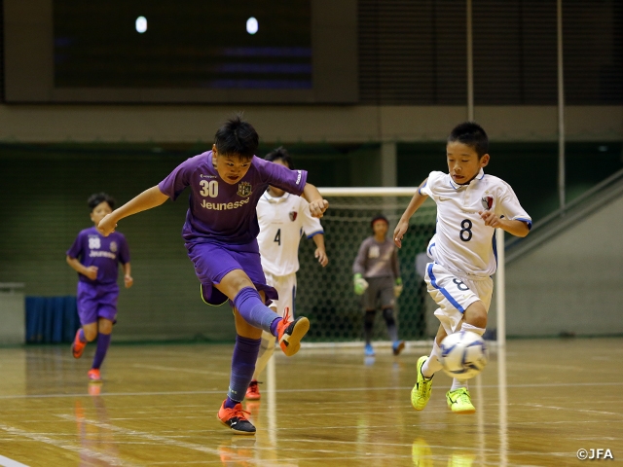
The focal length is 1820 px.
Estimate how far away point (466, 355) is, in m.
9.91
